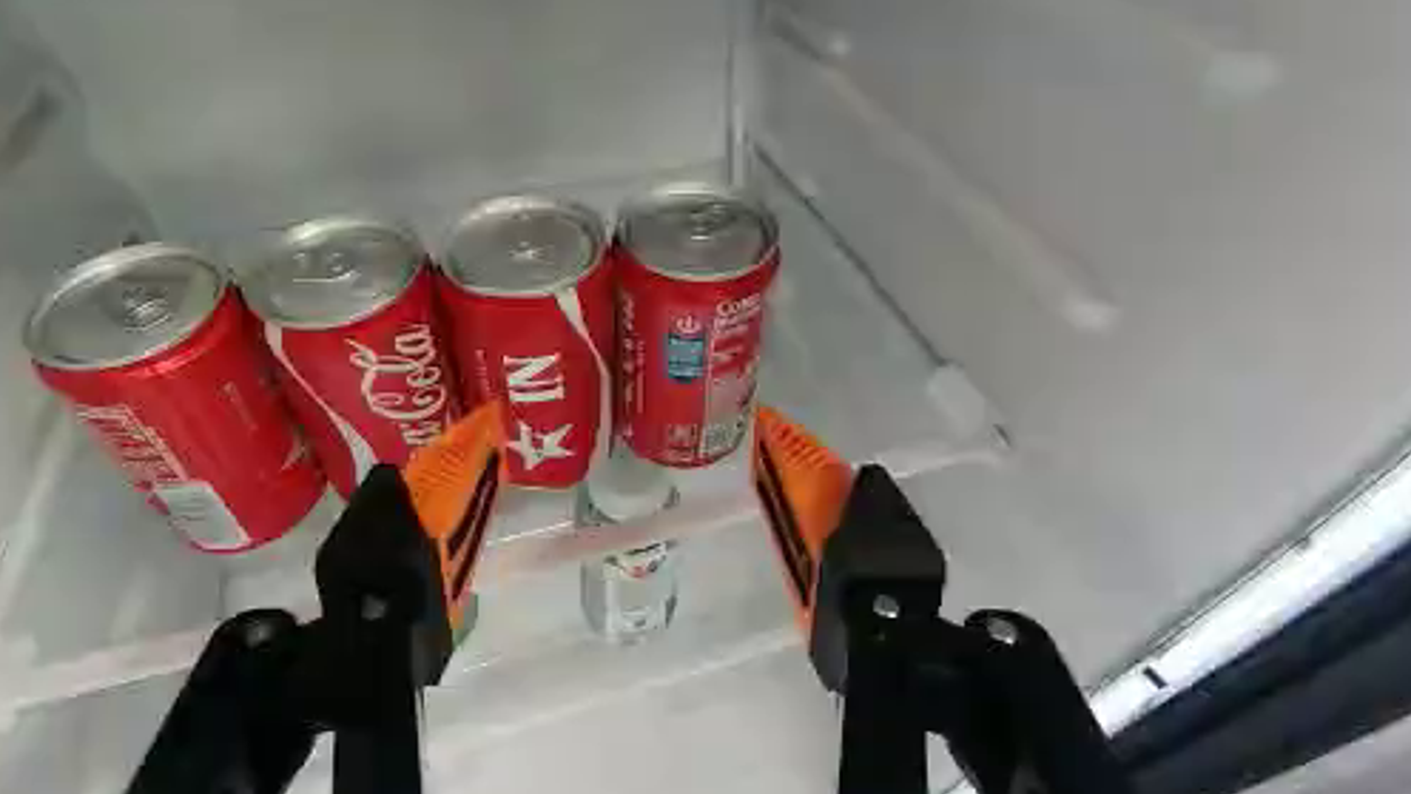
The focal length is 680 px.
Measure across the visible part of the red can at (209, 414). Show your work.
Physical span ≈ 10.9 cm
Edge pixels: (80, 264), (299, 519)
Apparent span = sqrt((299 - 80)^2 + (519 - 264)^2) = 336 px
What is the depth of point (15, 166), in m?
0.286
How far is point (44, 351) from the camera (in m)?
0.184
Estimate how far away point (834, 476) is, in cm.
16.0
